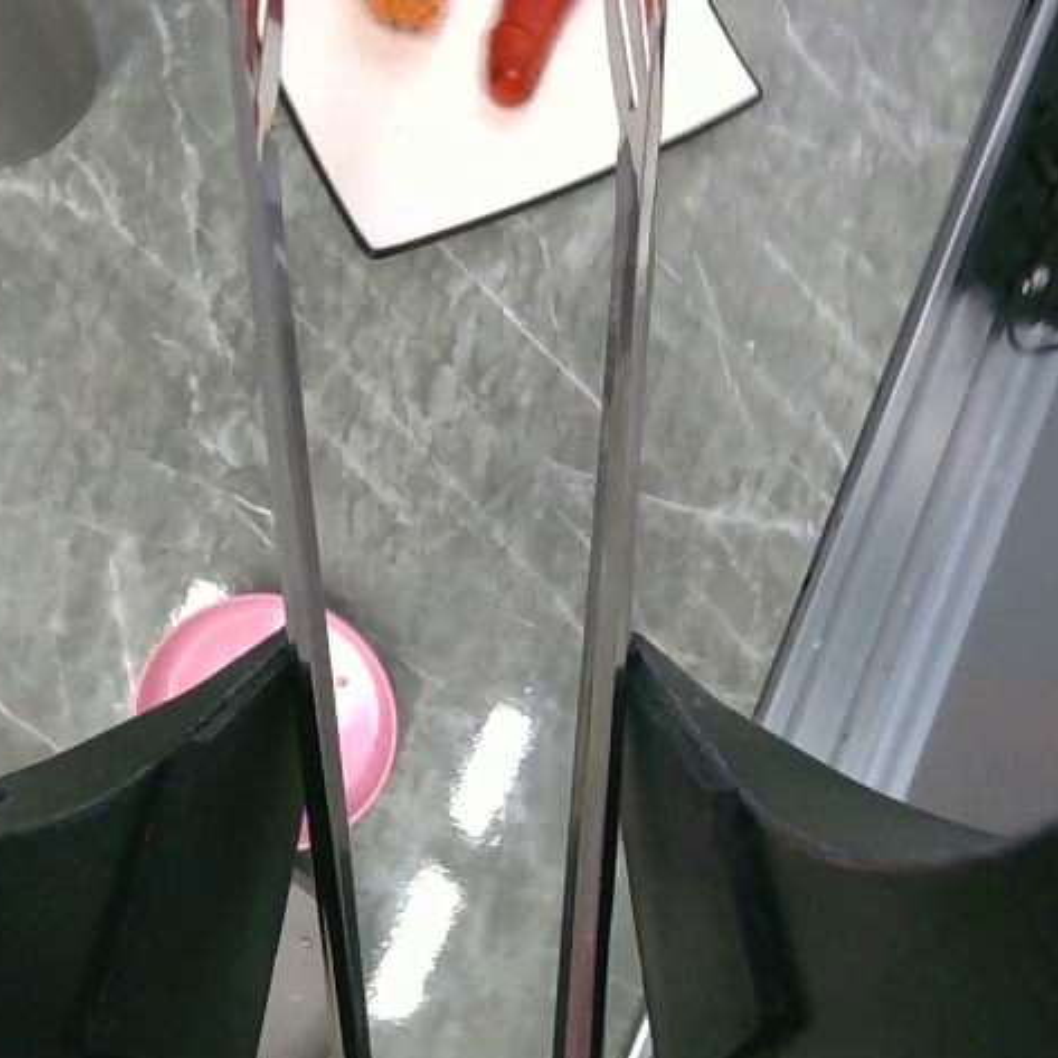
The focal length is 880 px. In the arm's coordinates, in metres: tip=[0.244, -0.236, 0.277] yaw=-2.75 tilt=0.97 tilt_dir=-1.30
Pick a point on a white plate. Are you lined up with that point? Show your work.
White plate: at (421, 157)
Spot straight below the gripper: (392, 620)
Gap right in the image: about 0.007 m
Gap up in the image: about 0.213 m
Image right, in the arm's axes = (cos(yaw), sin(yaw)) = (cos(-2.75), sin(-2.75)) = (-0.924, -0.382)
Image up, in the arm's axes = (-sin(yaw), cos(yaw)) = (0.382, -0.924)
Move = gap right * image right + gap up * image up = 0.007 * (-0.924, -0.382) + 0.213 * (0.382, -0.924) = (0.075, -0.199) m
New position = tip + move = (0.244, -0.236) + (0.075, -0.199) = (0.319, -0.435) m
Distance to move = sqrt(0.075^2 + (-0.199)^2) = 0.213 m
Lined up (within 0.02 m)? 0.213 >= 0.02, so no
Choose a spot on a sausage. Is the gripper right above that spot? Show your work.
Sausage: at (520, 65)
Spot straight below the gripper: (392, 620)
Gap right in the image: about 0.050 m
Gap up in the image: about 0.254 m
Image right, in the arm's axes = (cos(yaw), sin(yaw)) = (cos(-2.75), sin(-2.75)) = (-0.924, -0.382)
Image up, in the arm's axes = (-sin(yaw), cos(yaw)) = (0.382, -0.924)
Move = gap right * image right + gap up * image up = 0.050 * (-0.924, -0.382) + 0.254 * (0.382, -0.924) = (0.051, -0.254) m
New position = tip + move = (0.244, -0.236) + (0.051, -0.254) = (0.295, -0.490) m
Distance to move = sqrt(0.051^2 + (-0.254)^2) = 0.259 m
Lined up (within 0.02 m)? 0.259 >= 0.02, so no
